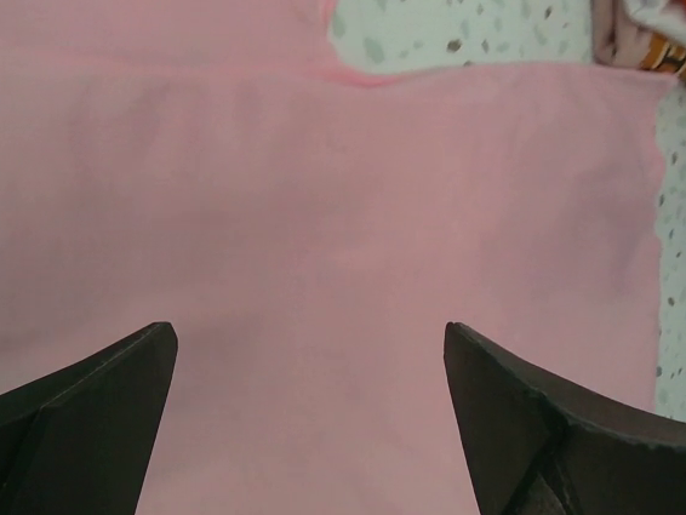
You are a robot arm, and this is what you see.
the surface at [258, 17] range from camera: 263 millimetres
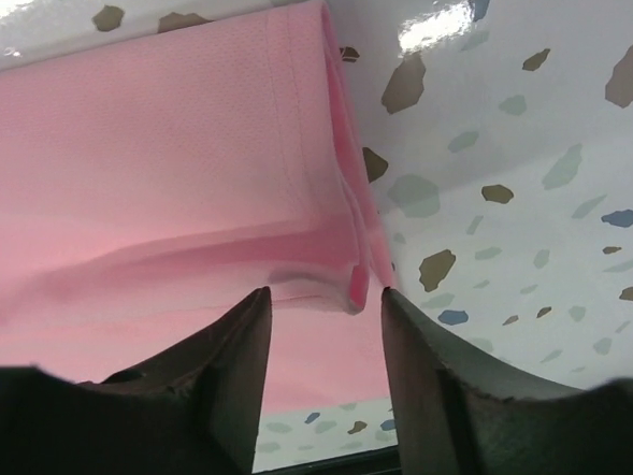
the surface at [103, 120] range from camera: 140 millimetres
